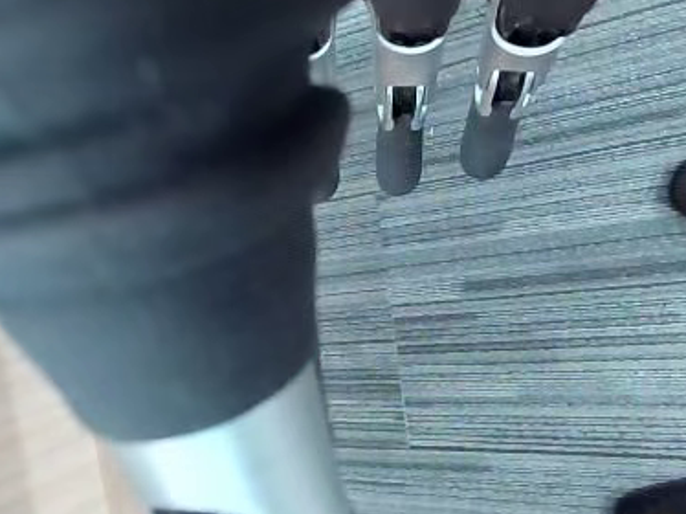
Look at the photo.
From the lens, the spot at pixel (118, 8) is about 4.1 cm away.
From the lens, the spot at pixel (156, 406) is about 5.4 cm away.
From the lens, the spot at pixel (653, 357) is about 55.7 cm away.
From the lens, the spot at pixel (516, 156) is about 60.0 cm away.
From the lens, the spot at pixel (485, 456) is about 63.8 cm away.
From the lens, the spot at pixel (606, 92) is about 55.7 cm away.
